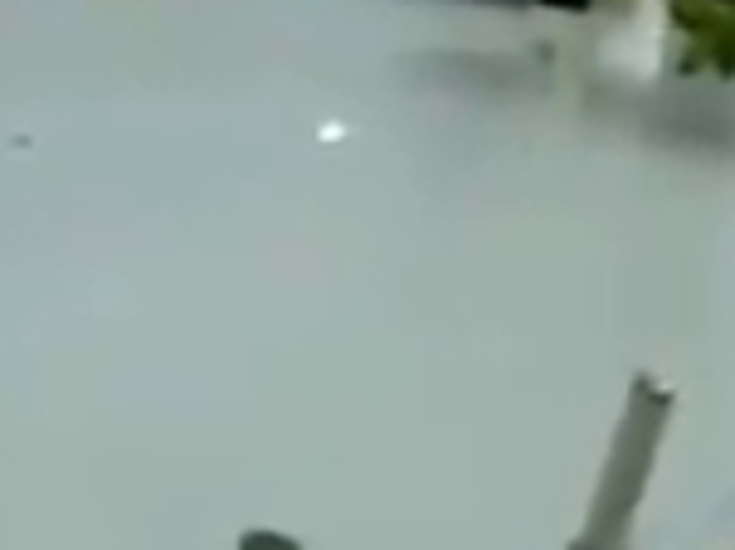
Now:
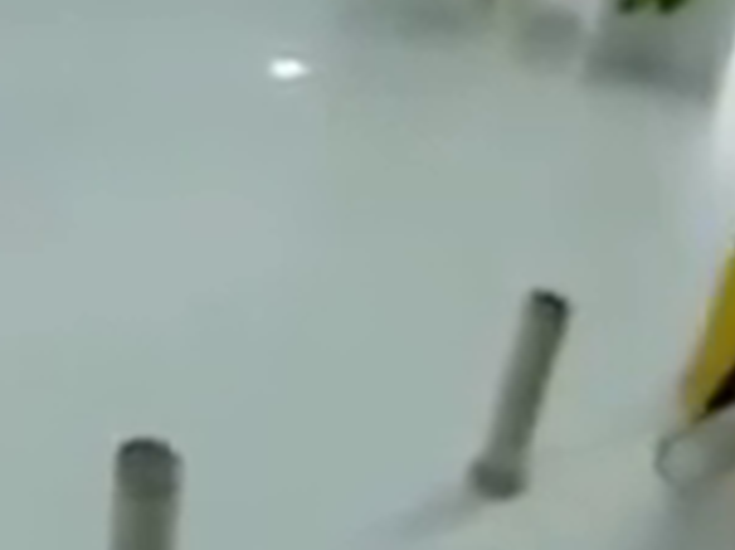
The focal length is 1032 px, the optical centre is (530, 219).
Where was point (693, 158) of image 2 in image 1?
out of view
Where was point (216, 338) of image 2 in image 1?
[300, 410]
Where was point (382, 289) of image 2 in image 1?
[463, 360]
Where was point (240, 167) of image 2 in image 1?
[312, 232]
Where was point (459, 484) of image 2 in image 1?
out of view
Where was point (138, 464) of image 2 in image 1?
out of view
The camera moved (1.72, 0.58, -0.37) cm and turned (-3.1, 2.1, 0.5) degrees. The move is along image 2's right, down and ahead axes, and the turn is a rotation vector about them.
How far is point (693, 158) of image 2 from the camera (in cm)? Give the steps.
Same point in image 1: out of view, so can't triangulate
Estimated depth ~ 70.1 cm
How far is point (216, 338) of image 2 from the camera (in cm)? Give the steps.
Same point in image 1: (300, 410)
Lens distortion: too large to triangulate
Estimated depth ~ 32.3 cm
